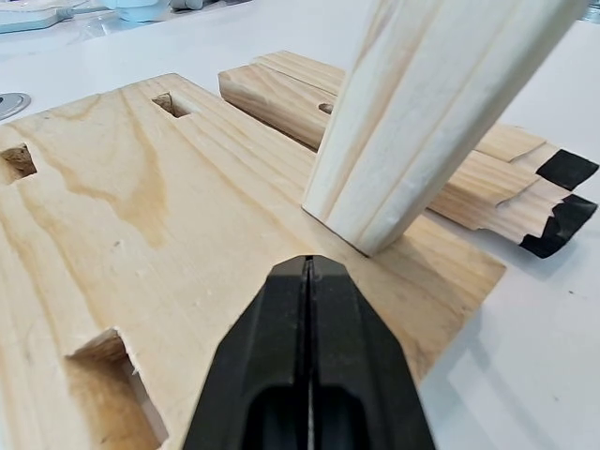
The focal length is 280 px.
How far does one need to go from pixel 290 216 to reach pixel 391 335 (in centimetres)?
7.0

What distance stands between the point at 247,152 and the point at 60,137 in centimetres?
10.4

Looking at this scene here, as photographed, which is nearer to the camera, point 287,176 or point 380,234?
point 380,234

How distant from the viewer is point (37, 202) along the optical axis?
0.400 feet

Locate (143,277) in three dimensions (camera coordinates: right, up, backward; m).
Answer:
(-0.056, -0.011, -0.099)

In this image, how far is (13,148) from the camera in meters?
0.149

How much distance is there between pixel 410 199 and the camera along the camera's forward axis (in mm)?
97

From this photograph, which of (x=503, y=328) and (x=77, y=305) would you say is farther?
(x=503, y=328)

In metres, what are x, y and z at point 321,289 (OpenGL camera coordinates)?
(0.004, -0.012, -0.077)

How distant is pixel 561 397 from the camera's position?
0.335 ft

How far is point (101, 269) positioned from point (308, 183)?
0.083m

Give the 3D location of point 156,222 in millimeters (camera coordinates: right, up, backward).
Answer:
(-61, 9, -115)

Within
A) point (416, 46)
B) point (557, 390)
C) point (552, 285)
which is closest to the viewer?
point (416, 46)

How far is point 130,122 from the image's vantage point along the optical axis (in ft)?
0.548

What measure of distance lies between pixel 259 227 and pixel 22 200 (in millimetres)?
105

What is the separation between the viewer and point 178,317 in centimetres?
9.0

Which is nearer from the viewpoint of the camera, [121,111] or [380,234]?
[380,234]

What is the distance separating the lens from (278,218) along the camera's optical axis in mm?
119

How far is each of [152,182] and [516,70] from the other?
13.8cm

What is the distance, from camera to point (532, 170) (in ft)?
0.504

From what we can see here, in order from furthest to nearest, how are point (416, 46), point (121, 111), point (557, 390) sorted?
point (121, 111) > point (557, 390) > point (416, 46)

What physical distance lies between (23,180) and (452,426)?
0.206m

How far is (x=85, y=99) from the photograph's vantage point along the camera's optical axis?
0.611 ft
